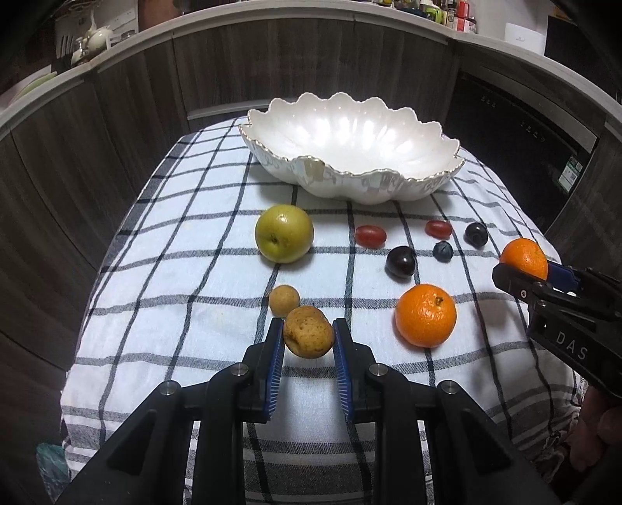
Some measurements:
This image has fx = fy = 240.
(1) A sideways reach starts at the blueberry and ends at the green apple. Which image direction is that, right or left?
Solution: left
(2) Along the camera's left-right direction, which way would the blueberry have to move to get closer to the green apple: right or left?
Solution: left
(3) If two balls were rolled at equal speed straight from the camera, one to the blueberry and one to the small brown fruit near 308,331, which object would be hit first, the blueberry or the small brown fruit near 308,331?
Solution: the small brown fruit
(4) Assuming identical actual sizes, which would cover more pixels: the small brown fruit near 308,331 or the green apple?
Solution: the small brown fruit
